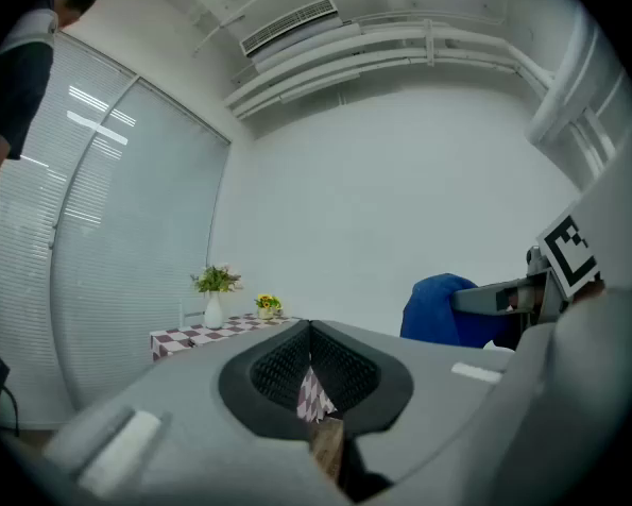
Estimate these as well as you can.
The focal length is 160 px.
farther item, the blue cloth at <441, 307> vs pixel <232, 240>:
pixel <232, 240>
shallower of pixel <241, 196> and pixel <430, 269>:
pixel <430, 269>
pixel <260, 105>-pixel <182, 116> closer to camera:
pixel <182, 116>
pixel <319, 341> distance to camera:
9.6cm
